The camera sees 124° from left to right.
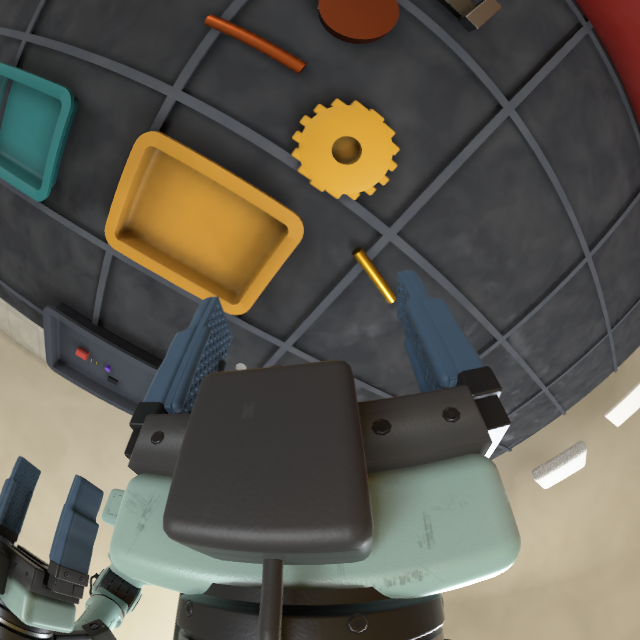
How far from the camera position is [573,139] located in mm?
162

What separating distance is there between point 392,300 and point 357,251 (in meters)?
0.058

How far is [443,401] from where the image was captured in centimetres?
6.9

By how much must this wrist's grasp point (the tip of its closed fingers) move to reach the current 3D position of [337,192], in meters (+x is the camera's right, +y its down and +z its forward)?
(0.018, -0.084, 0.042)

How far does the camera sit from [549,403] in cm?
42.3

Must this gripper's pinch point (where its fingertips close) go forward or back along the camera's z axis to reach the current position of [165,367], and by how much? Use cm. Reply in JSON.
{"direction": "back", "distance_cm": 4.9}

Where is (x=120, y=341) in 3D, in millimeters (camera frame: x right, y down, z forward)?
(-229, 25, 285)

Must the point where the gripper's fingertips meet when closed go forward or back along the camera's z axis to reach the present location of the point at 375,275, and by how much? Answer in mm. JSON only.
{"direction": "forward", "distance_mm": 85}

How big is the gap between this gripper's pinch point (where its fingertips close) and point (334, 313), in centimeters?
12.3

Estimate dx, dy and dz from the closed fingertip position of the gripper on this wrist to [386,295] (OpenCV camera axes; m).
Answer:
(0.065, -0.014, 0.098)

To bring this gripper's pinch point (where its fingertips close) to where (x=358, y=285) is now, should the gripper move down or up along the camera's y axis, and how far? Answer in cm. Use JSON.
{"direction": "up", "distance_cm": 2.3}

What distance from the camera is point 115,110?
0.489 feet

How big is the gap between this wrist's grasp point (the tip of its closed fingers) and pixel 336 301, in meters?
0.115

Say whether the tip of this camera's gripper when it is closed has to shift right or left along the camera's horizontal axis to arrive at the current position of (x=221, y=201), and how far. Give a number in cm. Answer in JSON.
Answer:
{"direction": "left", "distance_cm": 7.0}

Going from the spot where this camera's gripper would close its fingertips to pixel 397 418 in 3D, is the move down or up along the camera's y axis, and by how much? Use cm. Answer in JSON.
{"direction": "down", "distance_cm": 3.2}

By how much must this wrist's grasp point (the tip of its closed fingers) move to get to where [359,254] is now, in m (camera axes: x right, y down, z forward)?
(0.037, -0.044, 0.073)

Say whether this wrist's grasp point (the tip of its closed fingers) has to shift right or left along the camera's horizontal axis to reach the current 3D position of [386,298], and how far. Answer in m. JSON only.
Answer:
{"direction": "right", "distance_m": 0.065}

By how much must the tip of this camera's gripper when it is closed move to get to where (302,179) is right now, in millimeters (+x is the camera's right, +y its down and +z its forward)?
(-7, -96, 43)
